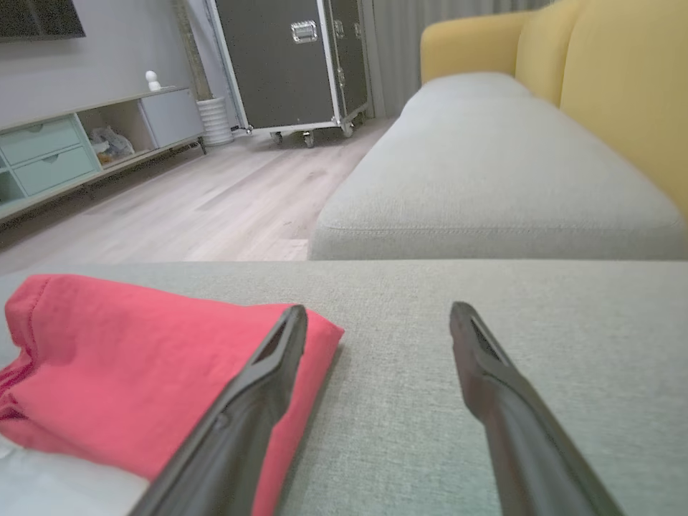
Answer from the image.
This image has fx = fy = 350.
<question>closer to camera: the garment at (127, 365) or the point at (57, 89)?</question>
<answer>the garment at (127, 365)</answer>
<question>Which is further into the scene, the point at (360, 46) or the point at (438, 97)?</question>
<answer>the point at (360, 46)</answer>
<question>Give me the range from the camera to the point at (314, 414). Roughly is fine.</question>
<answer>19cm</answer>
